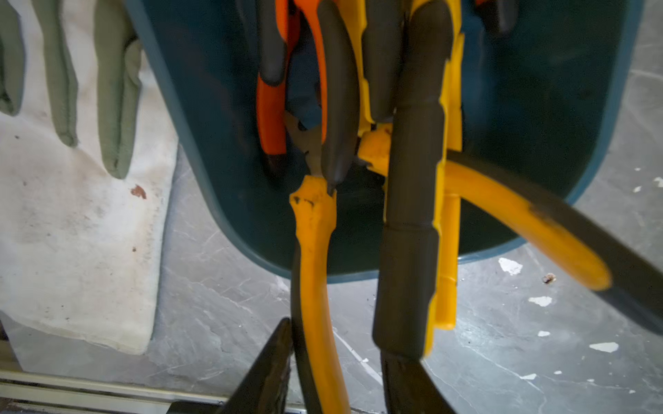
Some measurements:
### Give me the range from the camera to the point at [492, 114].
I'd estimate 0.141m.

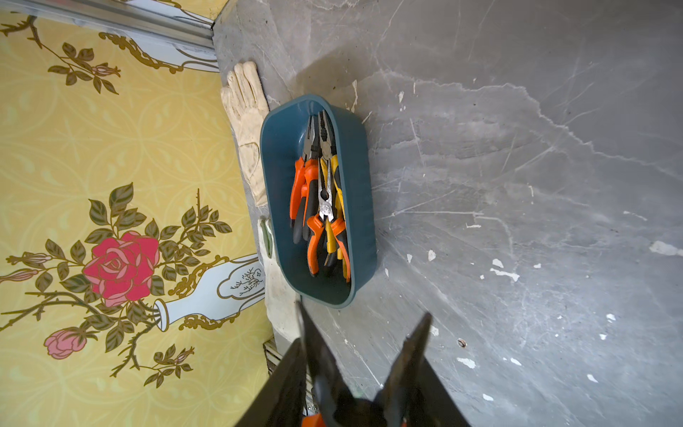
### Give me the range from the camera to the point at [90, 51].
I'd estimate 0.404m.

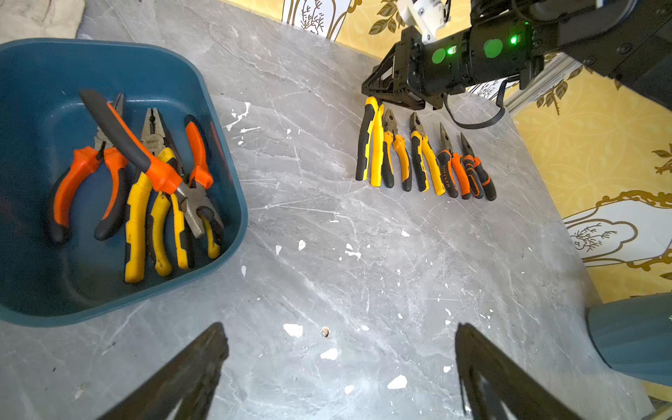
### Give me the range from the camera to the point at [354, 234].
I'd estimate 0.331m.

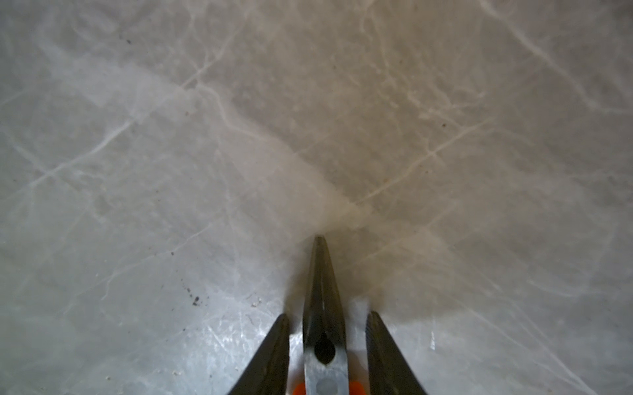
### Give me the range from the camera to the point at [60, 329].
I'd estimate 0.098m.

